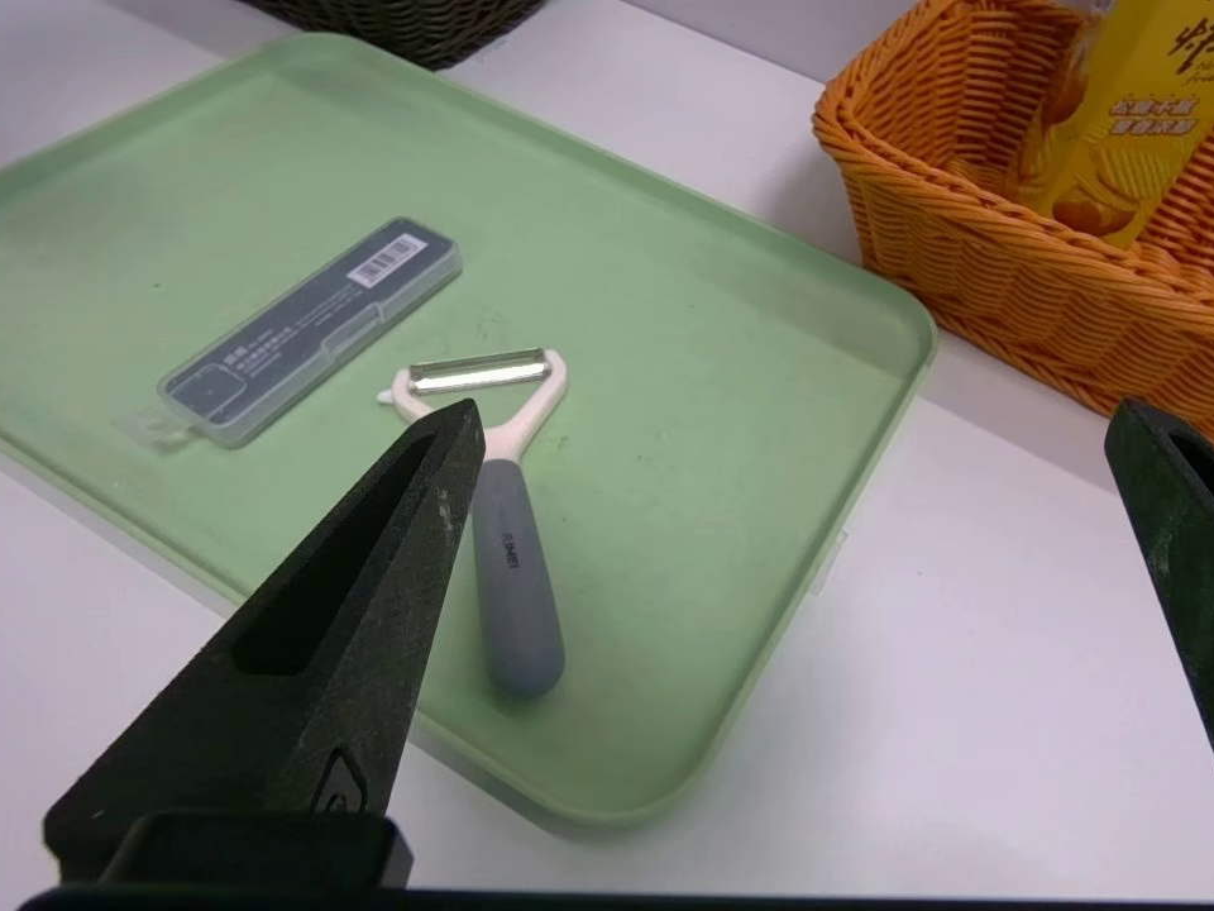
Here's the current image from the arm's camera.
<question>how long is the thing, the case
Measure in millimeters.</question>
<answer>125 mm</answer>
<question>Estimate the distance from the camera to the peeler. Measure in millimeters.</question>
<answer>273 mm</answer>
